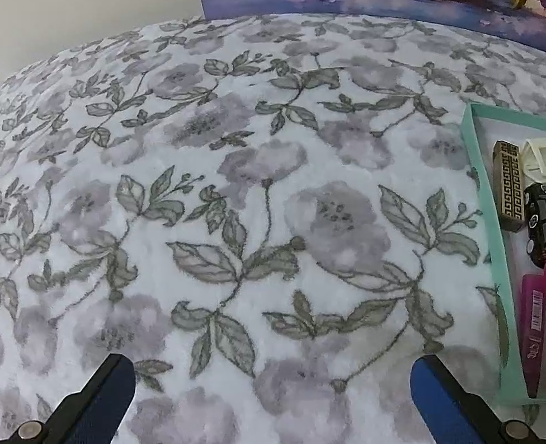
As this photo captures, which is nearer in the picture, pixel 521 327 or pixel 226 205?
pixel 521 327

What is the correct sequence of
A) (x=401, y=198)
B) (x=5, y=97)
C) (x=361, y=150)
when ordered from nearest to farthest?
(x=401, y=198) → (x=361, y=150) → (x=5, y=97)

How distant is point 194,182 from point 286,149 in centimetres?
7.8

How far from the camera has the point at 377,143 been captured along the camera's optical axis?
0.875 ft

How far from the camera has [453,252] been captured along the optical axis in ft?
0.681

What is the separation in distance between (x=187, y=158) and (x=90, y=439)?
24.4cm

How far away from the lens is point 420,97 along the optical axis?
11.52 inches

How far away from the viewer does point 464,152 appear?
25.3 cm

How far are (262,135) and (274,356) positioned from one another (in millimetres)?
181

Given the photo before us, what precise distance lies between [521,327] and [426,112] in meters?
0.201

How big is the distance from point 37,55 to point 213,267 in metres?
0.677

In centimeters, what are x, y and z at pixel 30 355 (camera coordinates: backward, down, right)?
(-20.2, 9.7, -18.8)

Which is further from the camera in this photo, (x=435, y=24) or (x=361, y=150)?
(x=435, y=24)

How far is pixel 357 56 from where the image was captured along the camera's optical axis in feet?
1.121

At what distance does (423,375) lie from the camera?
99 mm

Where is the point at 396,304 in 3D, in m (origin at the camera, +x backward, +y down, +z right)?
(-0.195, 0.049, 0.075)

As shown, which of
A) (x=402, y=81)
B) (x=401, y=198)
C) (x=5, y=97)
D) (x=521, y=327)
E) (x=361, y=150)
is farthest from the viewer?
(x=5, y=97)

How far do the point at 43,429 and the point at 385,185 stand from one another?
0.244 metres

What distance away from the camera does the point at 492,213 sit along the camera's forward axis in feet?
0.639

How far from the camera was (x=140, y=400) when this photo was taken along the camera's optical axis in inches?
7.05

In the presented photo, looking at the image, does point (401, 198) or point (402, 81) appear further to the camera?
point (402, 81)

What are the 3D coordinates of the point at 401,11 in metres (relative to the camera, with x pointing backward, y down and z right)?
(-0.387, -0.296, 0.176)

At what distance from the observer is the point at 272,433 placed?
0.533 ft
